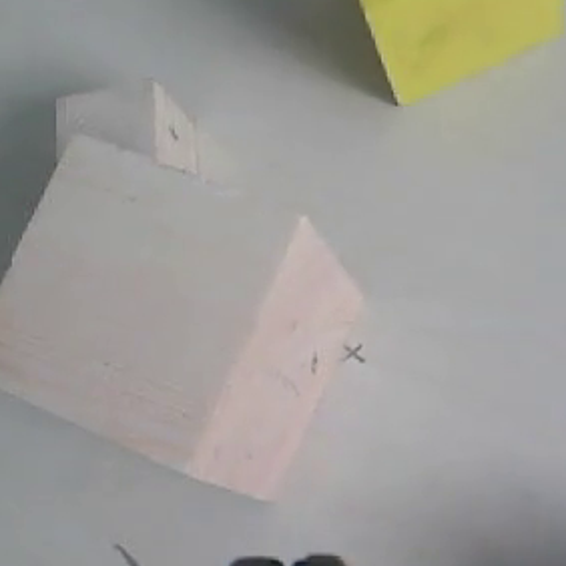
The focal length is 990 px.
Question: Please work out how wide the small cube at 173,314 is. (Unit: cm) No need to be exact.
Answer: 11 cm

